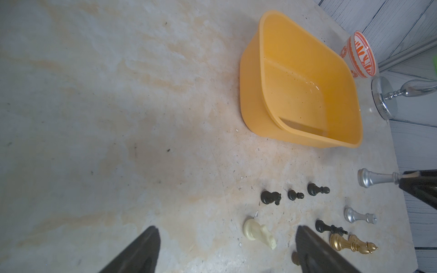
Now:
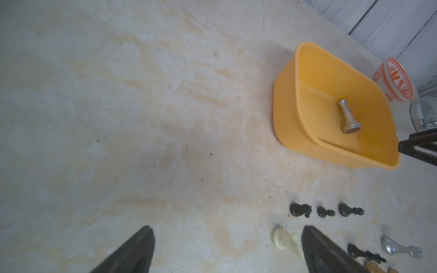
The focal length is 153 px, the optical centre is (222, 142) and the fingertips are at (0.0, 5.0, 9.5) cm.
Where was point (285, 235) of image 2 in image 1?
[255, 226]
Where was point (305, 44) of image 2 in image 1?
[271, 13]
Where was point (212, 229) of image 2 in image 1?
[176, 235]
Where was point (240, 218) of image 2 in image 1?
[207, 216]
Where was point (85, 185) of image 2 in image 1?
out of view
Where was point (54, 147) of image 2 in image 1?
out of view
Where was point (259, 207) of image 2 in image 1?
[228, 201]
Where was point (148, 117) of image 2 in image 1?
[75, 112]
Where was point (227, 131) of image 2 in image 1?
[187, 120]
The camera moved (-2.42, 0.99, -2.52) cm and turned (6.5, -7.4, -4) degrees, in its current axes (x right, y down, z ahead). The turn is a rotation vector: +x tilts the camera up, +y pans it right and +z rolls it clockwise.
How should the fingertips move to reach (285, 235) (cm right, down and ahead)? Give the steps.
Same point in image 1: (255, 226)
Lens distortion: small
Without the rotation = (255, 226) rotated by (-6.5, 7.4, 4) degrees = (272, 257)
Parallax in y = 257 - 235 = 22 px
Pixels from centre = 257 - 142 = 115 px
Depth = (focal length * move down - pixels from centre * move ahead) / parallax = (153 * 0.99 - 115 * (-2.52)) / 22 = (151.47 - (-289.8)) / 22 = 441.27 / 22 = 20.1 cm
Right of the camera: about 8.2 cm
Down from the camera: about 11.5 cm
Offset = (right, down, depth) - fingertips = (8.2, 11.5, 20.1) - (0.0, 5.0, 9.5) = (8.2, 6.5, 10.6) cm
Would closing now pinch that exact spot? no
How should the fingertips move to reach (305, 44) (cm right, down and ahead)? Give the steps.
Same point in image 1: (271, 13)
Lens distortion: small
Without the rotation = (271, 13) rotated by (-6.5, 7.4, 4) degrees = (297, 39)
Parallax in x = 297 - 305 = -8 px, too small to triangulate
Estimated depth: about 23.0 cm
Right of the camera: about 12.5 cm
Down from the camera: about -13.9 cm
Offset = (right, down, depth) - fingertips = (12.5, -13.9, 23.0) - (0.0, 5.0, 9.5) = (12.5, -18.9, 13.5) cm
Would closing now pinch that exact spot? no
